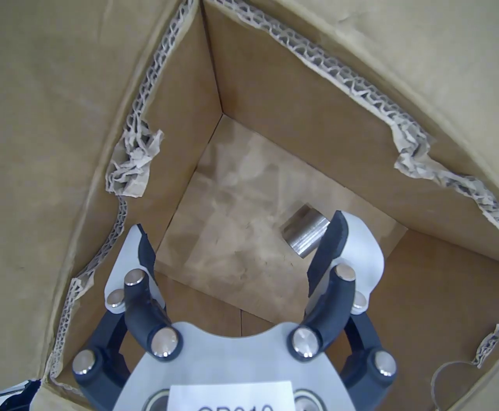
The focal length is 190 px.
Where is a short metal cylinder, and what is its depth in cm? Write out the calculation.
Position in the image: (304, 237)
Edge pixels: (289, 246), (321, 214)
Size in pixels = √((321 - 289)² + (246 - 214)²) = 45 px
Physical size ≈ 5.3 cm
Distance from the camera = focal length · physical size / size in pixels = 190 · 5.3 / 45 = 22.4 cm
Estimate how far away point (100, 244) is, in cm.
11.5
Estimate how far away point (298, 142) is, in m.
0.183
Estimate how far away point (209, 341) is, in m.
0.061
